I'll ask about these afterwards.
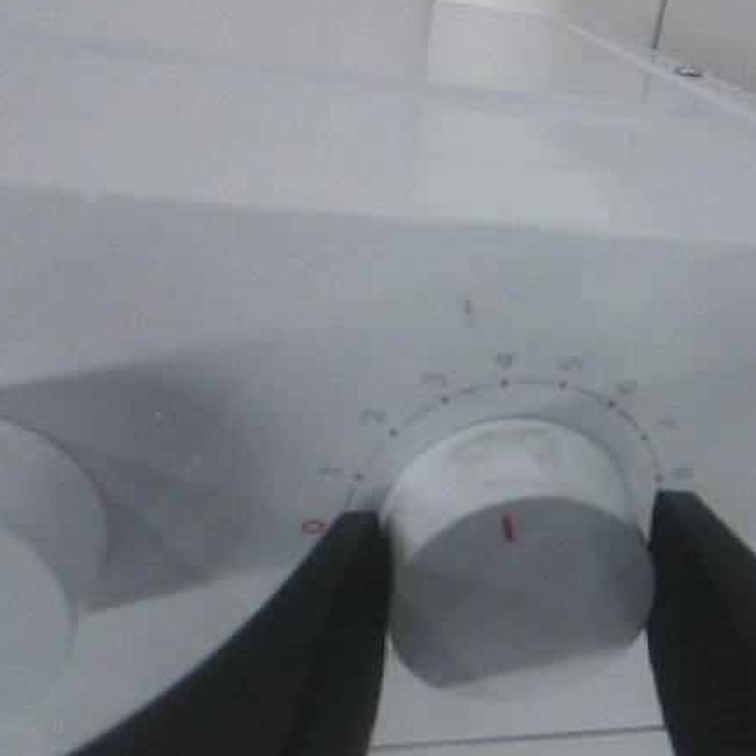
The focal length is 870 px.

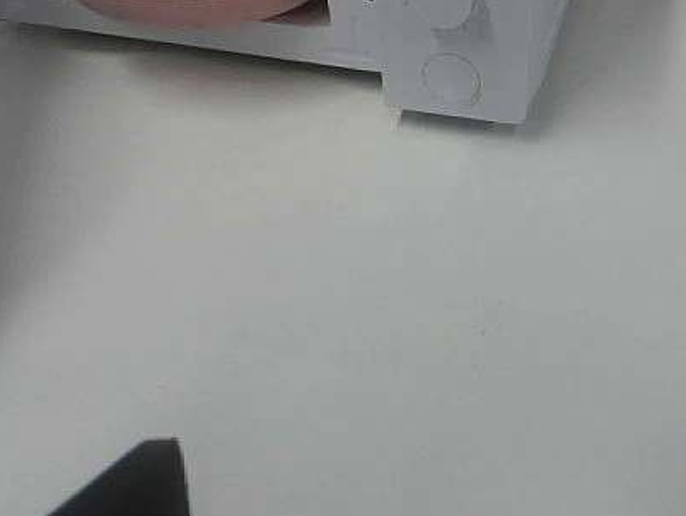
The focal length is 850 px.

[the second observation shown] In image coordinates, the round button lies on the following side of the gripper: right.
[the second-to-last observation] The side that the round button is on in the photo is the right.
